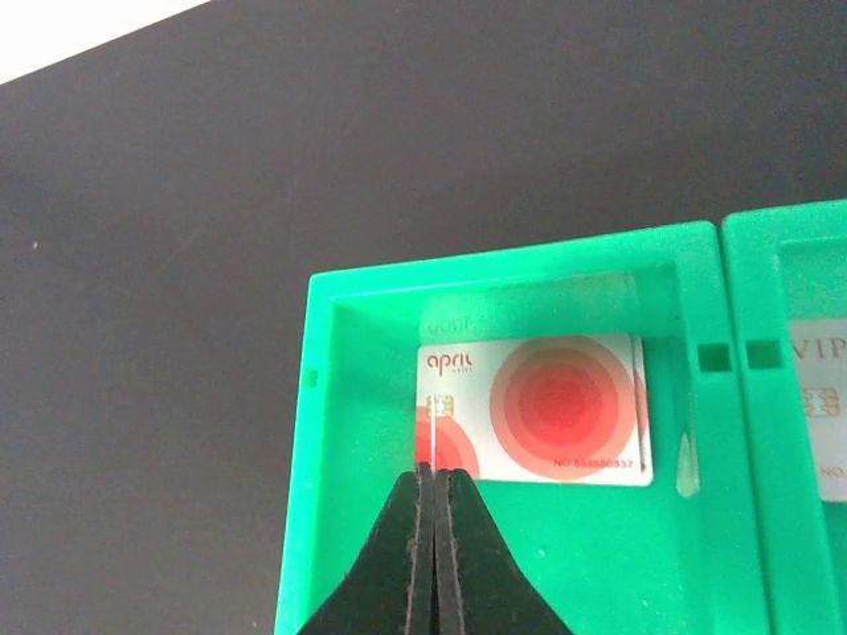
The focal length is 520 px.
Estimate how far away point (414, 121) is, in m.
0.28
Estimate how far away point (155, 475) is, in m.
0.28
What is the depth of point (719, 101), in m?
0.22
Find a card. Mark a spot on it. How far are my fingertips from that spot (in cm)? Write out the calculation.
Where the fingertips would meet: pixel (433, 499), depth ≈ 9.6 cm
Card: pixel (548, 409), depth ≈ 19.5 cm
Ahead = object depth − fingertip depth = 19.5 − 9.6 = 9.9 cm
Right of the fingertips ≈ 4.6 cm
Down from the fingertips ≈ 0.1 cm
Distance = √(ahead² + right² + down²) = √(9.9² + 4.6² + 0.1²) = 10.9 cm
